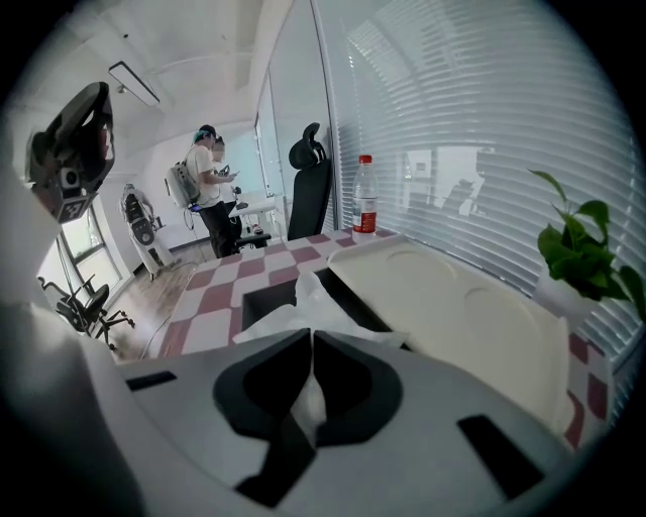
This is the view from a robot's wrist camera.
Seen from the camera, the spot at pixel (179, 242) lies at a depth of 117.2 inches.
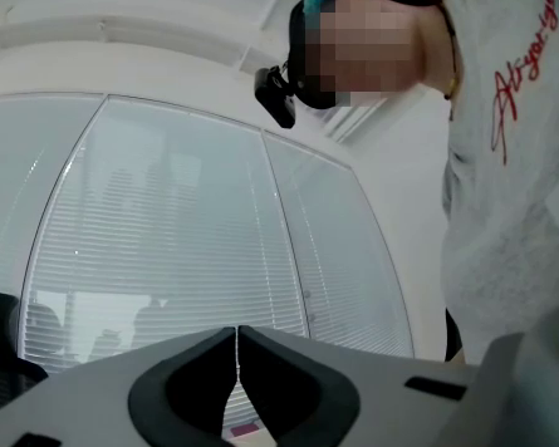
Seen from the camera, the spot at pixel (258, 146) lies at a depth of 49.4 inches.
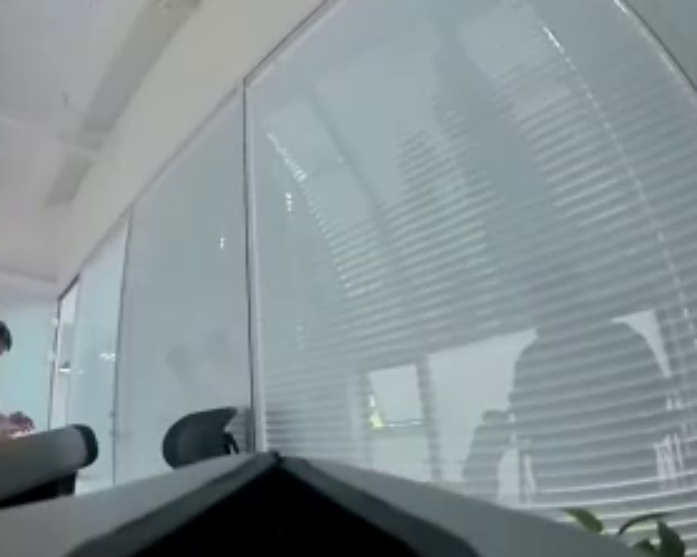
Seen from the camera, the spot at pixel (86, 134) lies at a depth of 102.0 inches.
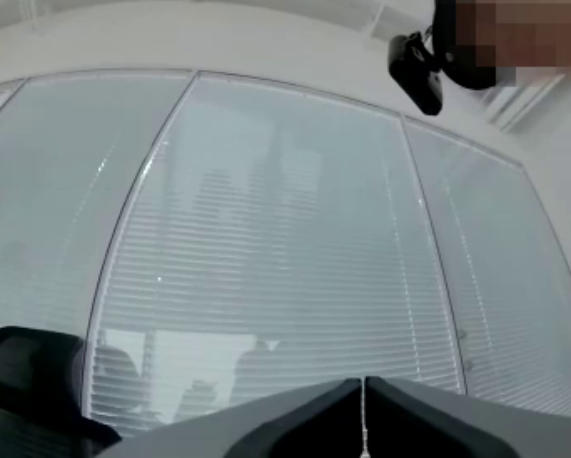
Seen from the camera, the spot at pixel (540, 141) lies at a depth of 51.5 inches.
